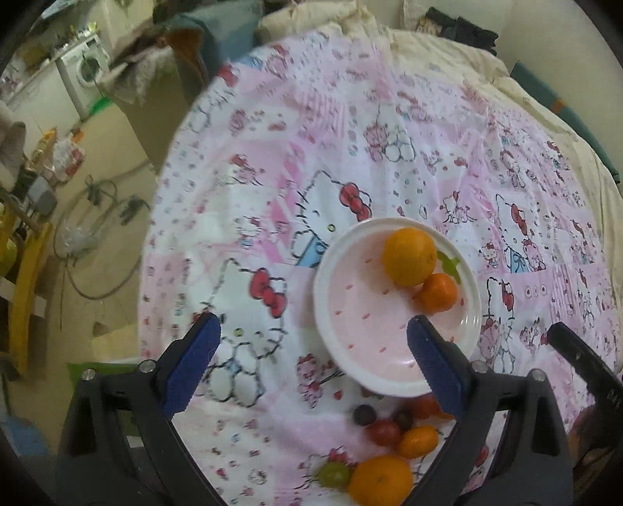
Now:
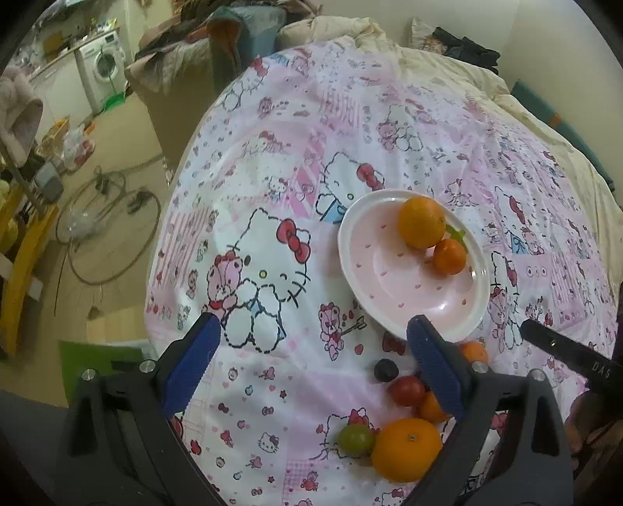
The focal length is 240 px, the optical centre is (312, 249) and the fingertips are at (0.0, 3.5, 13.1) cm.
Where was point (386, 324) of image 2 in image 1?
[361, 379]
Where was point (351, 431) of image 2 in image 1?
[328, 470]
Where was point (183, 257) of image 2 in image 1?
[164, 306]
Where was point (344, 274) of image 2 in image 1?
[319, 331]
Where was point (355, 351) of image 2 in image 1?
[334, 397]
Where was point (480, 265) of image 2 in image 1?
[473, 295]
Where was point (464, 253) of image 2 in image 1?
[455, 286]
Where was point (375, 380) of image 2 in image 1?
[354, 423]
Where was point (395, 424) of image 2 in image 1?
[371, 461]
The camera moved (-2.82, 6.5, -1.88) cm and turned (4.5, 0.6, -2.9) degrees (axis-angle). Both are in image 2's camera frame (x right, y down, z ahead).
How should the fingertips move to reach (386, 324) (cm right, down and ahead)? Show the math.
Match in image 1: (361, 379)
Lens distortion: too large to triangulate
Depth by eye ≈ 19.4 cm
Right of the camera ≈ 6.3 cm
Down from the camera ≈ 6.5 cm
From the fingertips = (right, down, depth) - fingertips = (6.3, 6.5, 19.4) - (0.0, 3.5, 13.1) = (6.3, 3.0, 6.3) cm
If I closed now, would that point be between the fingertips? no
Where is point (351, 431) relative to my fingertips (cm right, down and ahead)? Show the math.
Match in image 1: (328, 470)
Lens distortion: too large to triangulate
Depth by eye ≈ 15.1 cm
Right of the camera ≈ 3.1 cm
Down from the camera ≈ 14.7 cm
From the fingertips = (right, down, depth) - fingertips = (3.1, 14.7, 15.1) - (0.0, 3.5, 13.1) = (3.1, 11.2, 2.0) cm
If I closed now, would that point be between the fingertips? no
